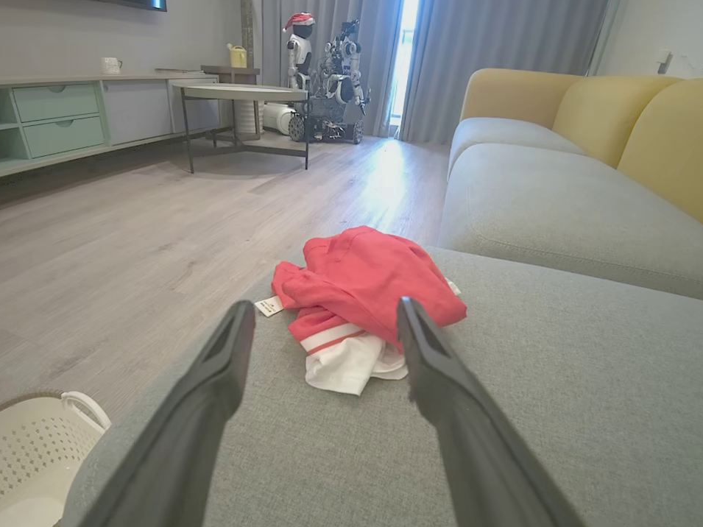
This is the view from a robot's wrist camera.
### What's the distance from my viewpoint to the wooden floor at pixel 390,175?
242.0 cm.

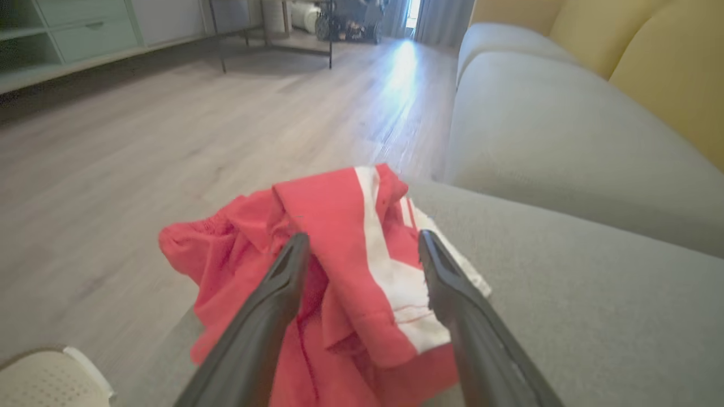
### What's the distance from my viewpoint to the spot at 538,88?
77.5 cm.

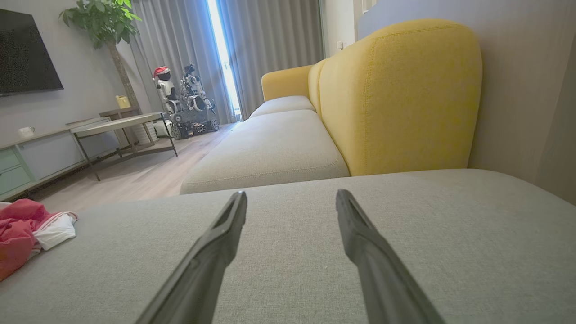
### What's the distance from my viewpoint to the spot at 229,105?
375.4 cm.

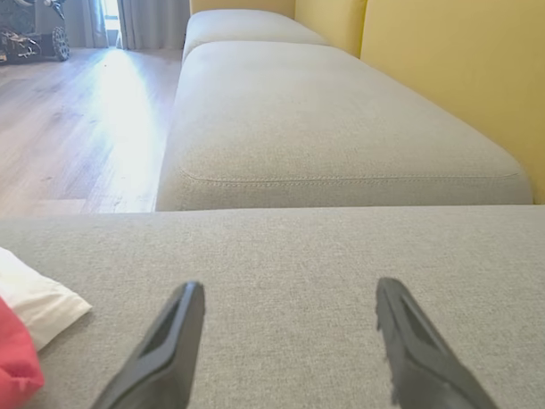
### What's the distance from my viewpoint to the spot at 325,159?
62.0 cm.

